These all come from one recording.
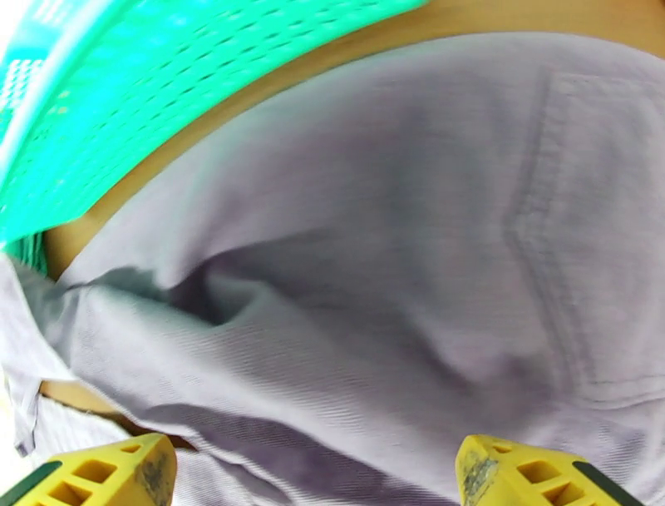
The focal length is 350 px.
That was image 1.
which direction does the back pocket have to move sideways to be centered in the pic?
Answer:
left
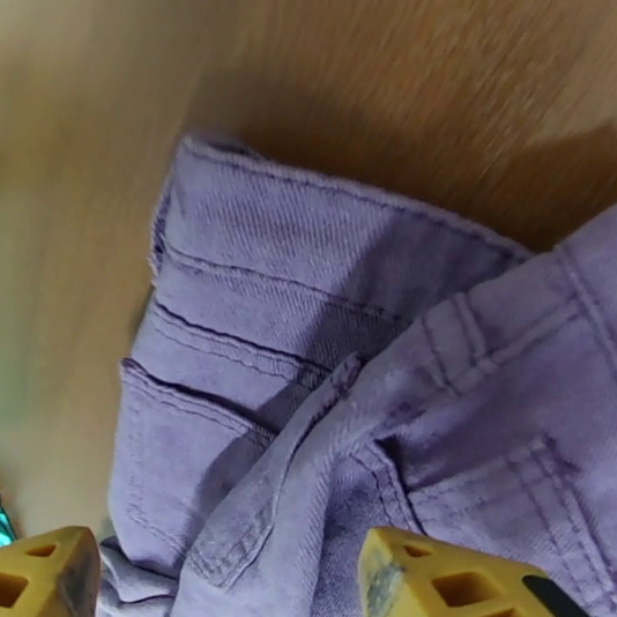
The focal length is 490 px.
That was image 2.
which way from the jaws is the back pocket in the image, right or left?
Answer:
left
